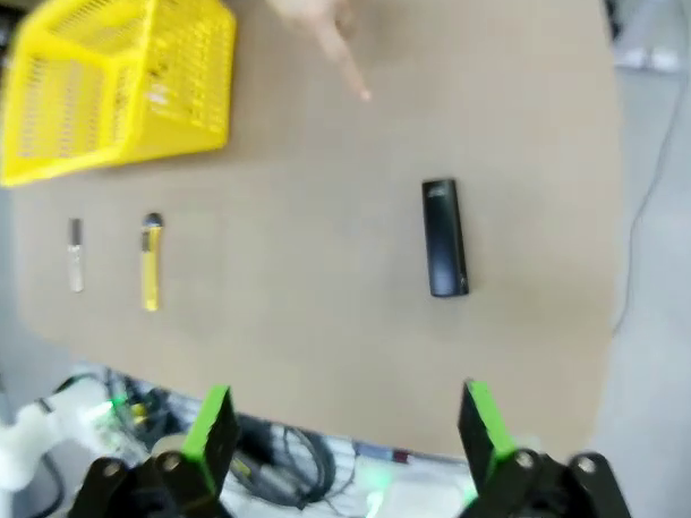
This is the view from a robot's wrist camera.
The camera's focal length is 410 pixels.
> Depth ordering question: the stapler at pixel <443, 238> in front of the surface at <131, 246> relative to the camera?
Yes.
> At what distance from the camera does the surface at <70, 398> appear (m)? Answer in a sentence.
The surface at <70, 398> appears at a camera distance of 0.786 meters.
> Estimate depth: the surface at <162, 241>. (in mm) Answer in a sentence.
The surface at <162, 241> lies at roughly 558 millimeters from the camera.
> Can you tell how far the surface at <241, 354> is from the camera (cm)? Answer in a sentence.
From the lens, the surface at <241, 354> is about 52.1 centimeters away.
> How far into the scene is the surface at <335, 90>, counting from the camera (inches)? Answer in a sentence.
The camera sees the surface at <335, 90> at a depth of 17.4 inches.
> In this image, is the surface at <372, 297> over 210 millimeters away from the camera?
Yes.
